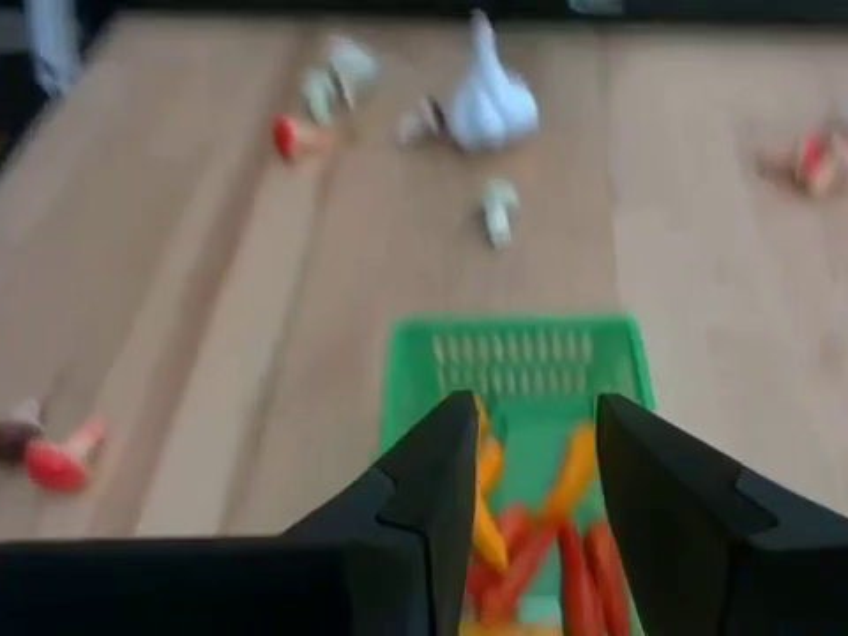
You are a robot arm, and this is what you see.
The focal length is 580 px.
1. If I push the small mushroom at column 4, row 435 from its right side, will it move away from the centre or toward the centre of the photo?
Away from the centre.
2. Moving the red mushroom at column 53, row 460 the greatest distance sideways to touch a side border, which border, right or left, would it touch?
Right.
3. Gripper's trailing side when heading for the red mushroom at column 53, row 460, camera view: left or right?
Right.
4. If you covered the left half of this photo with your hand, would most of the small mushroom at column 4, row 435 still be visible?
No.
